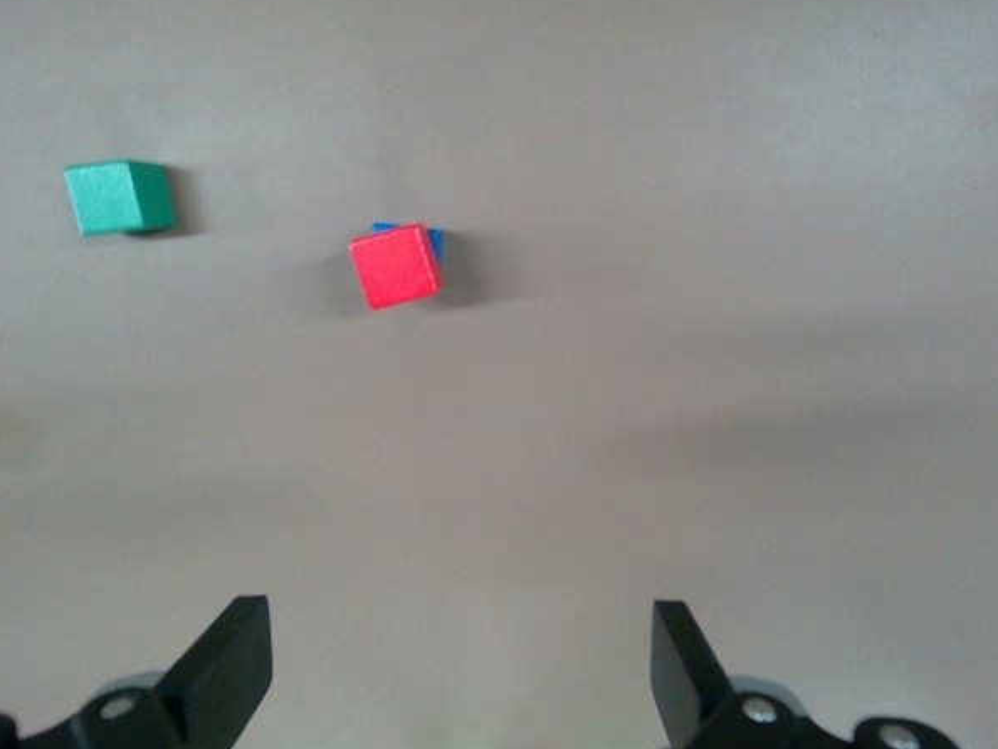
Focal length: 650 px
- alignment offset from the gripper axis to the red block: 65 millimetres left, then 103 millimetres up
- end effector to the red block axial: 292 millimetres
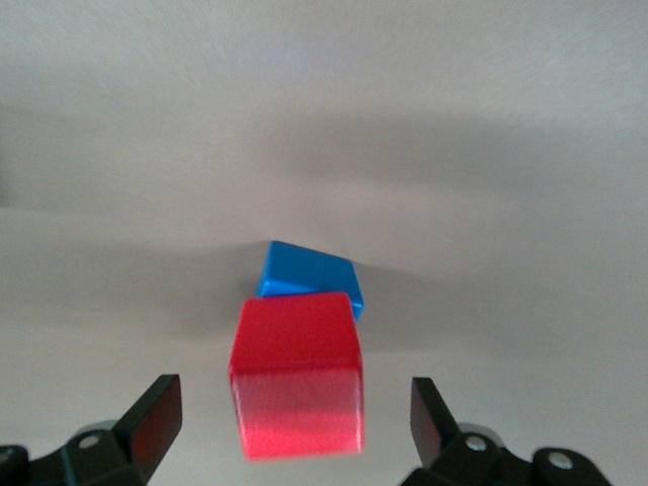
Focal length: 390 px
- alignment offset from the gripper axis to the blue block at (306, 271): 1 millimetre right, then 41 millimetres up
- end effector to the blue block at (306, 271) axial: 41 millimetres
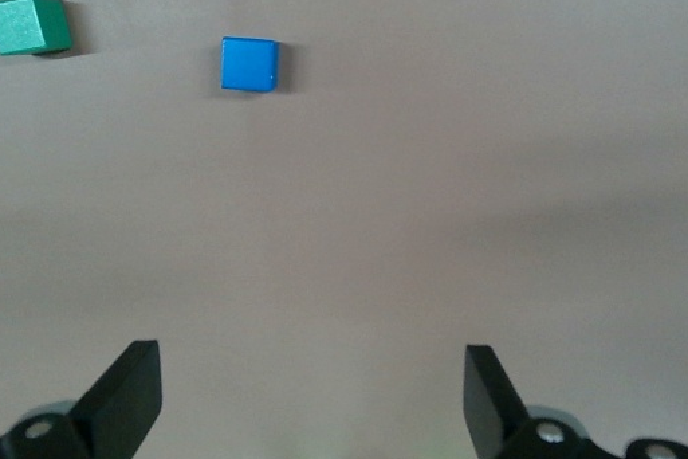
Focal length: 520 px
- alignment offset from the gripper axis to the blue cube: 85 millimetres left, then 121 millimetres up
- end effector to the blue cube axial: 354 millimetres
